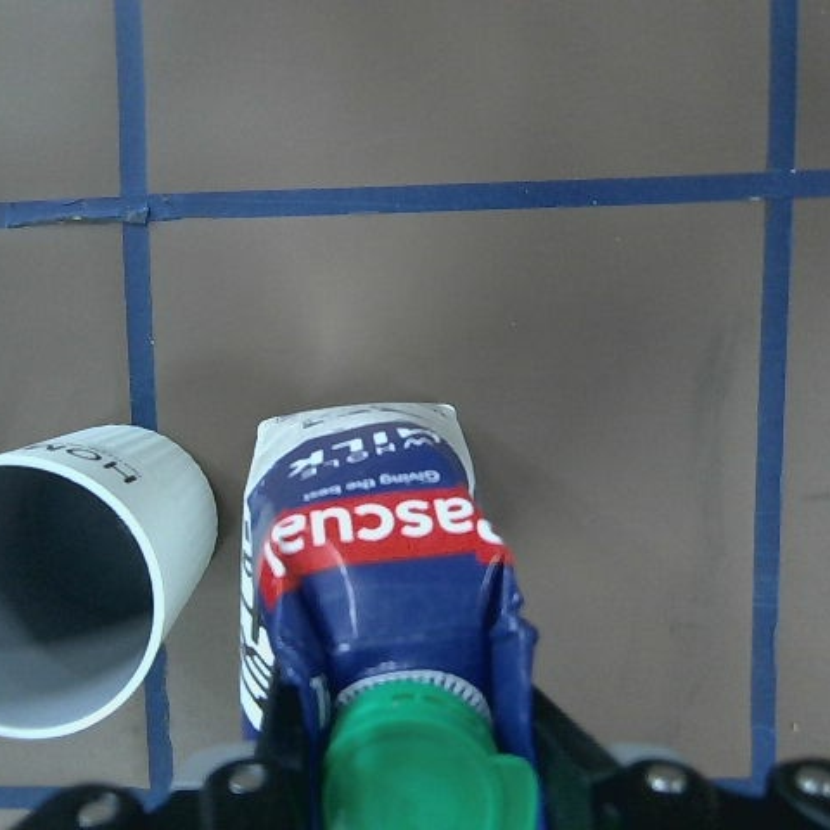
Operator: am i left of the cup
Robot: no
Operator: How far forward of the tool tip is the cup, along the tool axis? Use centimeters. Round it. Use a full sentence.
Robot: The gripper's remaining advance to be level with the cup is 14 cm.
